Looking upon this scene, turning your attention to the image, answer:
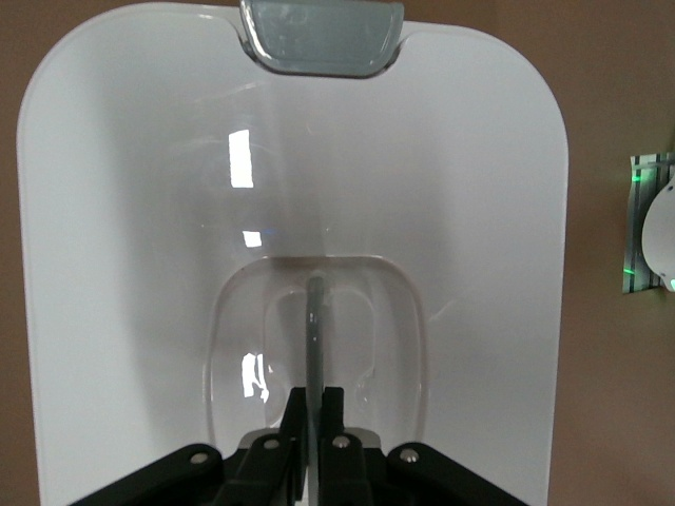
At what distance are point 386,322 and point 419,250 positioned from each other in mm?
40

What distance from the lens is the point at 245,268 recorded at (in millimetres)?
201

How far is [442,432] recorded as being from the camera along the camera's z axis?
21.4 cm

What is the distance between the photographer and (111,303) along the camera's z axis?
18.3 cm

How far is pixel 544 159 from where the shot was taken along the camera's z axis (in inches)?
7.69

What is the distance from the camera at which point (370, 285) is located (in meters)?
0.209

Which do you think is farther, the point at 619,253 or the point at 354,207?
the point at 619,253

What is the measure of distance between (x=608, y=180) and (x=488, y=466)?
473mm

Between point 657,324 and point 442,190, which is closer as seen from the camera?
point 442,190

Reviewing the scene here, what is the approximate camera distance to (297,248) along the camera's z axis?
0.204 metres

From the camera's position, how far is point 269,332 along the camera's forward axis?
0.197 m

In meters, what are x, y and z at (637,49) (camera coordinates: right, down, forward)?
(0.370, -0.260, 0.506)

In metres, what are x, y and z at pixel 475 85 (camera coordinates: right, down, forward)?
(0.062, -0.079, 0.187)

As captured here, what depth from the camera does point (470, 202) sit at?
0.201m

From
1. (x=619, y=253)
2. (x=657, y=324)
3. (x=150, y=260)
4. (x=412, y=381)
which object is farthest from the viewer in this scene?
(x=657, y=324)

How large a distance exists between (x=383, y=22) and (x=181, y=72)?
0.090 m

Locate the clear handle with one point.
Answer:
[313,316]
